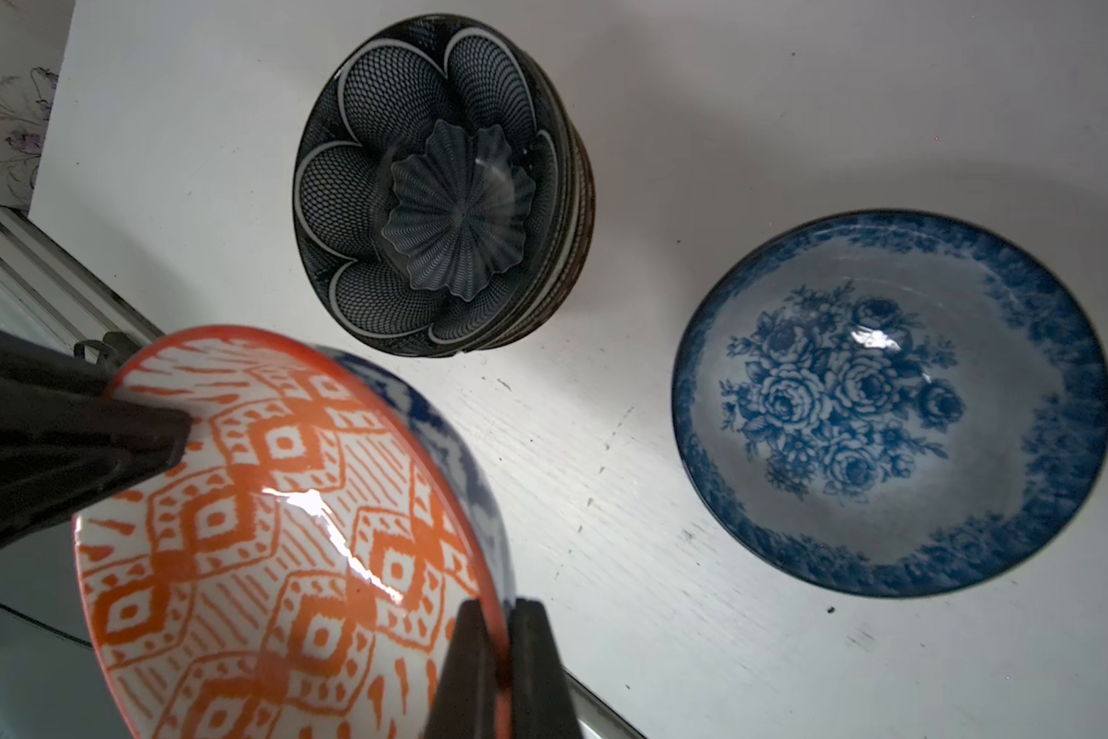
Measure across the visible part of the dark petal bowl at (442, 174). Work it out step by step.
Actual span ≈ 11.4 cm
Edge pixels: (411, 19), (468, 349)
Span in pixels = √((468 - 411)² + (349 - 19)²) = 335 px
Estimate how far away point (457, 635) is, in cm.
8.3
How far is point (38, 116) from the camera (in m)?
0.465
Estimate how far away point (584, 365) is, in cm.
26.1
